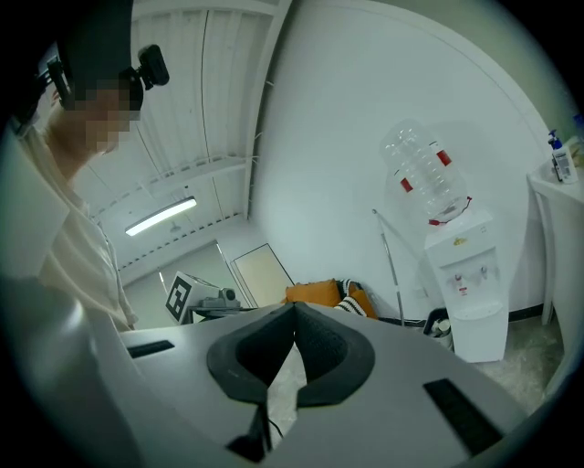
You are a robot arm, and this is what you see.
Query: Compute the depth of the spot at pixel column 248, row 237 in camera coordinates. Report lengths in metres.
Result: 3.48 metres.
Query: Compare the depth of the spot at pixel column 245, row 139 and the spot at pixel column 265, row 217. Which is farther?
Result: The spot at pixel column 265, row 217.
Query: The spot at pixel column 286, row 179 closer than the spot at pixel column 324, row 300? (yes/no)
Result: No.
